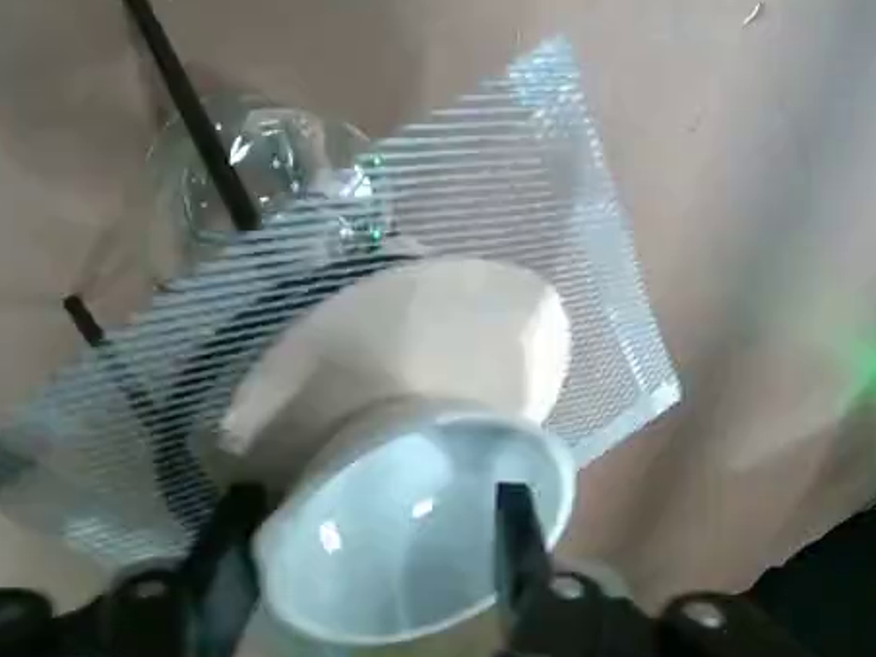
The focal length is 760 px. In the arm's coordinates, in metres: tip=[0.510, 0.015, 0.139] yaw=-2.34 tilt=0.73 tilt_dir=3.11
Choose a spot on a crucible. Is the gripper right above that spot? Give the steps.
Crucible: pixel (411, 454)
Spot straight below the gripper: (380, 516)
Gap right in the image: about 0.007 m
Gap up in the image: about 0.018 m
Image right, in the arm's axes = (cos(yaw), sin(yaw)) = (cos(-2.34), sin(-2.34)) = (-0.696, -0.718)
Image up, in the arm's axes = (-sin(yaw), cos(yaw)) = (0.718, -0.696)
Move = gap right * image right + gap up * image up = 0.007 * (-0.696, -0.718) + 0.018 * (0.718, -0.696) = (0.008, -0.018) m
Target = tip + move = (0.510, 0.015) + (0.008, -0.018) = (0.518, -0.003) m
Length of the move = sqrt(0.008^2 + (-0.018)^2) = 0.01970 m
Lined up (within 0.02 m)? 0.01970 < 0.02, so yes
